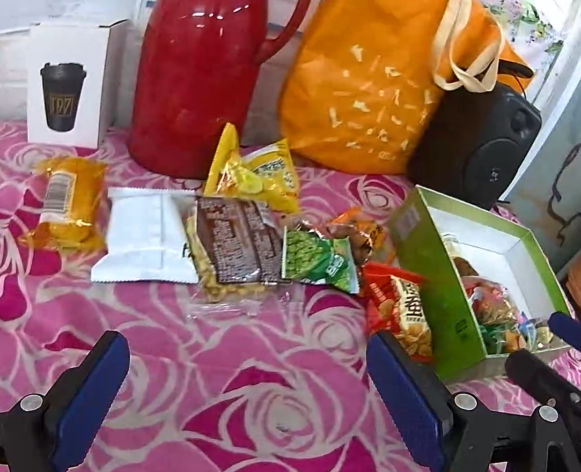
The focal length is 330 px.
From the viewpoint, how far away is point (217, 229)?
0.251 m

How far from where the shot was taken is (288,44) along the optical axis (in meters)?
0.382

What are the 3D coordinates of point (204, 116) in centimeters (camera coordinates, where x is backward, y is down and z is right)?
(-31.4, -12.3, -8.5)

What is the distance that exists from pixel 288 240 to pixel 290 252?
0.015m

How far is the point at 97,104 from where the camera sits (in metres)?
0.292

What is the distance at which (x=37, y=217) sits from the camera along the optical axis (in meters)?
0.220

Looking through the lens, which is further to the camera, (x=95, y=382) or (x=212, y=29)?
(x=212, y=29)

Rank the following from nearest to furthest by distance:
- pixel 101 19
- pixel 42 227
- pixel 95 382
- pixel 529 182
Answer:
pixel 95 382 < pixel 42 227 < pixel 101 19 < pixel 529 182

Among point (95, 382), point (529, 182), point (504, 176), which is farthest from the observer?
point (529, 182)

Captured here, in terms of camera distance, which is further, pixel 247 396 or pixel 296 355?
pixel 296 355

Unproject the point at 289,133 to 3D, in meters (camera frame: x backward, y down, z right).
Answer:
(-0.368, -0.117, 0.001)

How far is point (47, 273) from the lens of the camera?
197mm

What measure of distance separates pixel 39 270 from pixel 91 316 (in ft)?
0.199

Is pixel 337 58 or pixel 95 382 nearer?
pixel 95 382

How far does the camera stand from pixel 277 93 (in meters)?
0.429

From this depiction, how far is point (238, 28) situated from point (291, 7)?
0.403 feet

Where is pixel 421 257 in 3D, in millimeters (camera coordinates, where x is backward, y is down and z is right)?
(-332, 22, 140)

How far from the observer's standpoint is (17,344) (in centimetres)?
15.5

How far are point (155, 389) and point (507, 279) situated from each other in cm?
51.2

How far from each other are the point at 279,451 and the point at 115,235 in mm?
193

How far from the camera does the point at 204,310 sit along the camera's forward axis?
0.769ft

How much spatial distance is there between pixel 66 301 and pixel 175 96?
0.218 m

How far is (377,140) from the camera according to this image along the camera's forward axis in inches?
16.74
